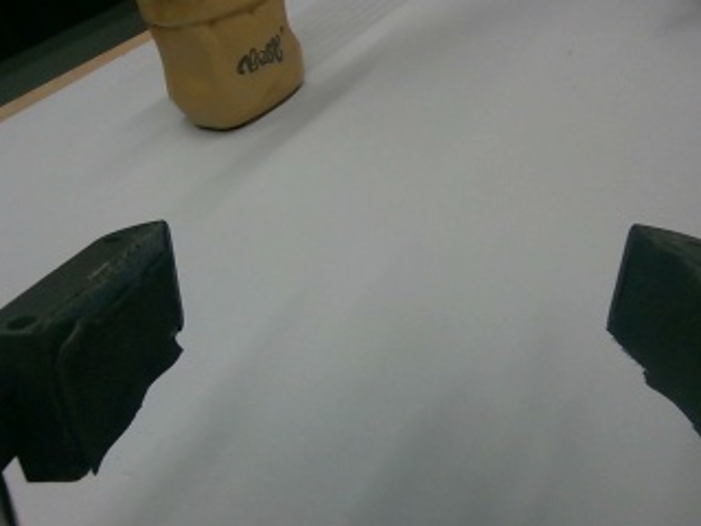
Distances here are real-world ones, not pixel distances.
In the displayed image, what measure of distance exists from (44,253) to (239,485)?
6.59 inches

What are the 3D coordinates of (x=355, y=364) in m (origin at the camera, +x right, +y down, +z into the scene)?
(0.002, 0.034, 0.158)

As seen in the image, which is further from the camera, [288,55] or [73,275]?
[288,55]

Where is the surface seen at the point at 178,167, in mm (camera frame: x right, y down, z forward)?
(-96, -53, 267)

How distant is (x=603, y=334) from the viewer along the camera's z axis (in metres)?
0.148

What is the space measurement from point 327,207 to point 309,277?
4.3 centimetres

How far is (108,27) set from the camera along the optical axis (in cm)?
160.4

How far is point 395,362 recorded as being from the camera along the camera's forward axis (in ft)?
0.509

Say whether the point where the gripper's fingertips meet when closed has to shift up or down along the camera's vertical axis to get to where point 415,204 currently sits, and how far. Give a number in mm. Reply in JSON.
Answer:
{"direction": "up", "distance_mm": 21}

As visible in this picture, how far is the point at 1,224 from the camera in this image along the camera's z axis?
26.1 centimetres

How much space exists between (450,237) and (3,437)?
15.6 centimetres

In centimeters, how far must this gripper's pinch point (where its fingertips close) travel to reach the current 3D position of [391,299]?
6.9

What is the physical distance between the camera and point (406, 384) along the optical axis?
149 millimetres

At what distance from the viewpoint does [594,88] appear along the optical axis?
24.5cm

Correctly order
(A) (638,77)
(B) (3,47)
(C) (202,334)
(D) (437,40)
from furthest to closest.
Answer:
(B) (3,47) > (D) (437,40) > (A) (638,77) > (C) (202,334)

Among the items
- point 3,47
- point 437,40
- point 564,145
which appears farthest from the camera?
point 3,47

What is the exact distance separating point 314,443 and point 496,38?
0.918 ft

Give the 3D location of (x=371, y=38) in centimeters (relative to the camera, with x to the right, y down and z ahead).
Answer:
(1.5, -16.3, 34.3)

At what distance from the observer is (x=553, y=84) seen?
10.03 inches

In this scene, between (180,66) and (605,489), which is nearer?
(605,489)

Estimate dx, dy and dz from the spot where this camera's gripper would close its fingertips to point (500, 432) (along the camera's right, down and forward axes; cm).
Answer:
(3.5, 5.3, 2.5)

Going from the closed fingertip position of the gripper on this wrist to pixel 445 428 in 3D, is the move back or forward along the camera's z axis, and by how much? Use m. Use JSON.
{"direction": "forward", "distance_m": 0.029}

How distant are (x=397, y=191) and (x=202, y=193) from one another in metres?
0.101

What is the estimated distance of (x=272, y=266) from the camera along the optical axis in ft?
0.649

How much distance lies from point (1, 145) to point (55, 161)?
0.071 metres

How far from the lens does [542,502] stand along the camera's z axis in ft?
0.390

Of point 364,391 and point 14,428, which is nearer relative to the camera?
point 14,428
